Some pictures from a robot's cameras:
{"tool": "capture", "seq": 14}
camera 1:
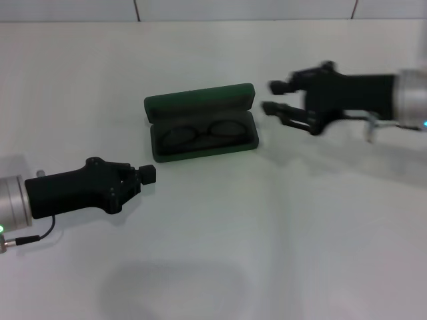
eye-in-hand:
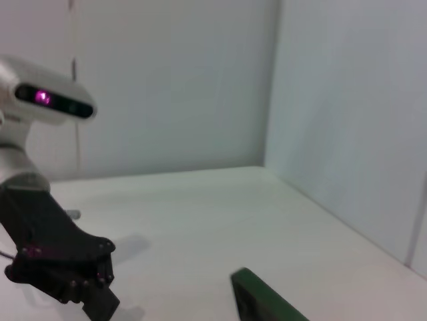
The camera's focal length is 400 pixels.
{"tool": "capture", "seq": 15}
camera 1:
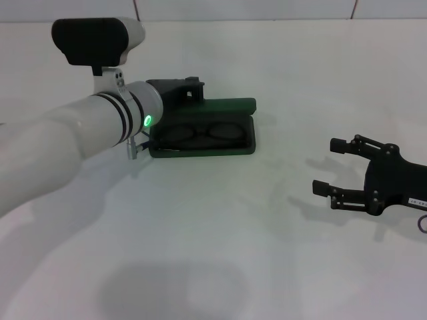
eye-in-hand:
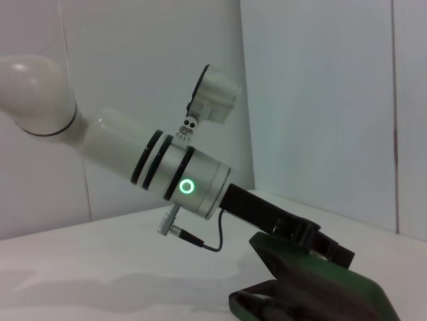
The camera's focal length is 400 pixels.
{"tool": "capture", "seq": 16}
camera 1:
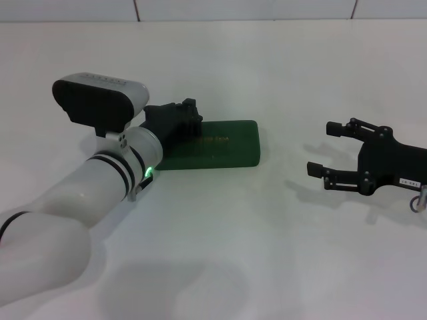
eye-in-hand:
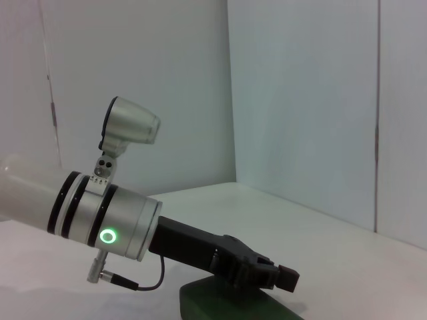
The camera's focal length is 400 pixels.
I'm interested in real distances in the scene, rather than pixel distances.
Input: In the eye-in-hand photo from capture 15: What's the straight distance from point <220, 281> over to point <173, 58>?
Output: Around 0.478 metres.
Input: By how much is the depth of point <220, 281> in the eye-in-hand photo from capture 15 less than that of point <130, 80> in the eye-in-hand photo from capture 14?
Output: 0.178 metres.
